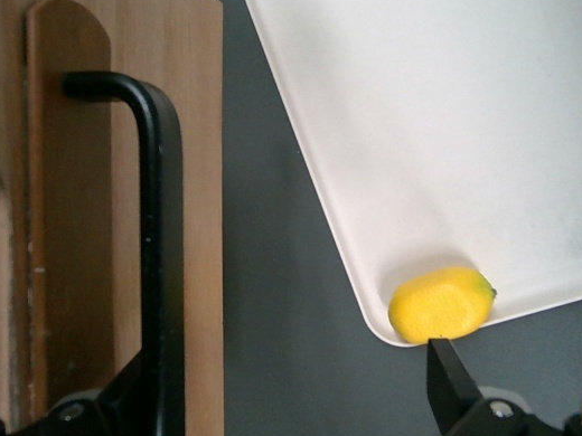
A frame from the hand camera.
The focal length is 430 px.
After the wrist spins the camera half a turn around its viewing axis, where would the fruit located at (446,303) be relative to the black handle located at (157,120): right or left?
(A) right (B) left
B
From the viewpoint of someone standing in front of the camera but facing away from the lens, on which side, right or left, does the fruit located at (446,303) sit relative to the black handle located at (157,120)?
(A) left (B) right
B
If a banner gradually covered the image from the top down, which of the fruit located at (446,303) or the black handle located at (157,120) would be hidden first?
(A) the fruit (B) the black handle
B
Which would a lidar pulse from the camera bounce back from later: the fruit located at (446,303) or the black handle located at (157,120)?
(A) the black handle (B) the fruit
B
